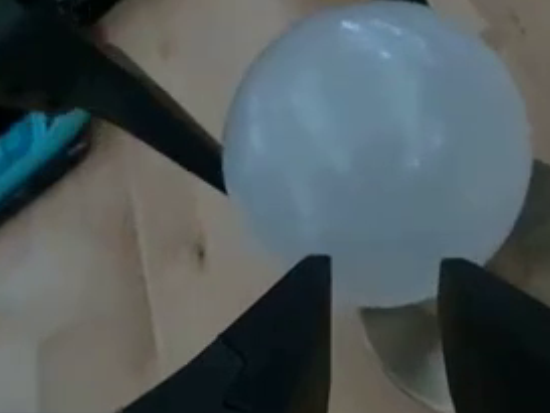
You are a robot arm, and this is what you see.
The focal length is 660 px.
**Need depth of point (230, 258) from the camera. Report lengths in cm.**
32.5 centimetres

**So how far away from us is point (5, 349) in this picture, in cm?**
40.3 centimetres

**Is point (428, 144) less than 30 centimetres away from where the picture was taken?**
yep

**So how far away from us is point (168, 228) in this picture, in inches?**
14.2 inches

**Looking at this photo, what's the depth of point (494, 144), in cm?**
11.6 centimetres

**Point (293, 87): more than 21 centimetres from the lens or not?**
nope

